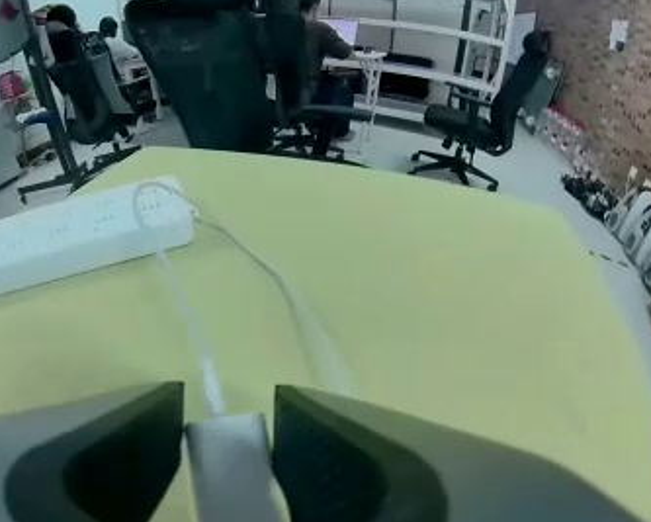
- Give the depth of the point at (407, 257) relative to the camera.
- It's 9.9 inches away.
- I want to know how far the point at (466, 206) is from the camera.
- About 13.0 inches.
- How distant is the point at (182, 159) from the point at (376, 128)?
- Roughly 112.1 inches.
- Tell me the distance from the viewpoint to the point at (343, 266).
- 9.1 inches from the camera.
